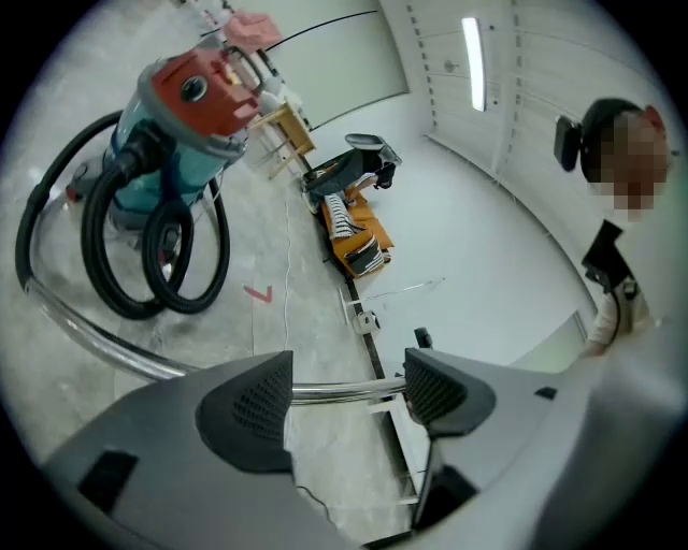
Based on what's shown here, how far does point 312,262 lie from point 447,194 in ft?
6.90

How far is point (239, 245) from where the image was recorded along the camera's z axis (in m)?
0.62

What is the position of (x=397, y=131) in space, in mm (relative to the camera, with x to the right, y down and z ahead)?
(967, -2841, 2505)

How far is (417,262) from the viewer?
1800 millimetres

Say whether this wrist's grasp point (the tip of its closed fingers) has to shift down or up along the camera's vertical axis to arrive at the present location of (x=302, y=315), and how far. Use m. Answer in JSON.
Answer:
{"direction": "down", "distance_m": 0.164}

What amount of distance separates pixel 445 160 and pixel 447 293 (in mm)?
2369

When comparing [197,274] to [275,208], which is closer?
[197,274]

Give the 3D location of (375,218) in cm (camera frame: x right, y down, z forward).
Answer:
(36.7, -75.9, 207.1)

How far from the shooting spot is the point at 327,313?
3.804 ft

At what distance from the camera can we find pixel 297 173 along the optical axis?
2.02m

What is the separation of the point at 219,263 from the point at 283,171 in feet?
4.95

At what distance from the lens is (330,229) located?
5.151ft

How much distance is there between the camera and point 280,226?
3.379ft

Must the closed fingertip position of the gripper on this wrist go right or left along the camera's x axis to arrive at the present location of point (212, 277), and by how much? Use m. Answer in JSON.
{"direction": "left", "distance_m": 0.456}

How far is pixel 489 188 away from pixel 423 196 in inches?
40.15

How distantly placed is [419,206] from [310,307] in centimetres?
200.5

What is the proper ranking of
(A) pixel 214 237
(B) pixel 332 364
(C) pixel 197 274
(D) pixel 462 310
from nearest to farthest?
(C) pixel 197 274 < (A) pixel 214 237 < (B) pixel 332 364 < (D) pixel 462 310

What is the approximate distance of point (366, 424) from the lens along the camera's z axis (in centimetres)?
86.1

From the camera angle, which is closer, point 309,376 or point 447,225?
point 309,376

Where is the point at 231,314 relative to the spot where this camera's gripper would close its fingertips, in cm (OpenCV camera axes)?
(-39.5, 7.5, 35.9)

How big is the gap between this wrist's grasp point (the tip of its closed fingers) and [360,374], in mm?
1335

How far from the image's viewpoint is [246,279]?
596mm

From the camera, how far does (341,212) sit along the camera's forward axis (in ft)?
5.42

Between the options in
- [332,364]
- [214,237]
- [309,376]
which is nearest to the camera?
[214,237]

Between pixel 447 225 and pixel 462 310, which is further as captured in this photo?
pixel 447 225

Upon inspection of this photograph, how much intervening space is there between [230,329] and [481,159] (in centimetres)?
353.7

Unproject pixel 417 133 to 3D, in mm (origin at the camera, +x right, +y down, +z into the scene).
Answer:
(1423, -2912, 2546)
